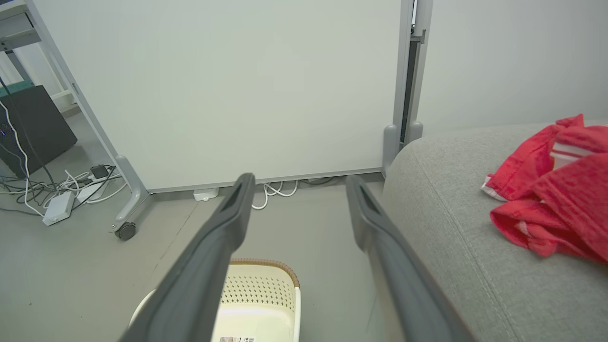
**Question:** Camera distance of point (x=90, y=108)? Tell me briefly.
**Answer:** The estimated depth of point (x=90, y=108) from the camera is 72.9 cm.

**Question:** distance from camera to point (x=255, y=145)? Tell me briefly.
**Answer:** From the lens, point (x=255, y=145) is about 79.2 cm away.

**Question:** camera to point (x=515, y=119) distance pls
Tell me briefly.
**Answer:** From where the picture was taken, point (x=515, y=119) is about 71.0 cm away.

**Question:** Compare the depth of point (x=331, y=158) and point (x=421, y=80). Which is farther? Tell me briefly.
**Answer:** Of point (x=331, y=158) and point (x=421, y=80), the camera is farther from point (x=331, y=158).

